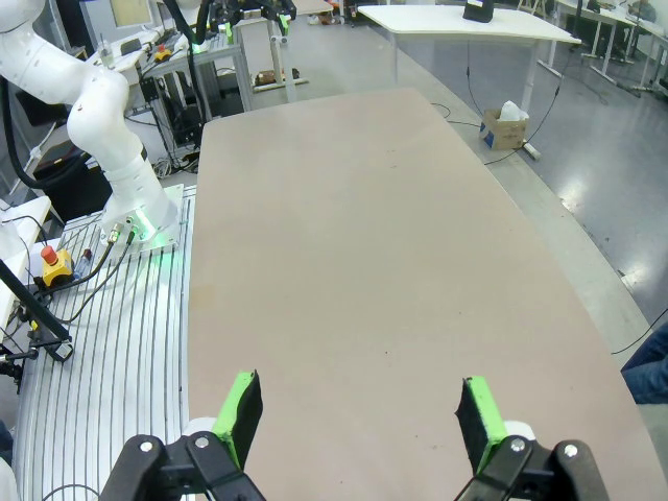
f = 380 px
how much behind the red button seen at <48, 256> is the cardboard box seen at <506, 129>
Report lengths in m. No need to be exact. 1.4 m
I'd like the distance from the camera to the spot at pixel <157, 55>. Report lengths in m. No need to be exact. 1.9 m
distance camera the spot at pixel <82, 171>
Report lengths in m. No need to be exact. 1.8 m
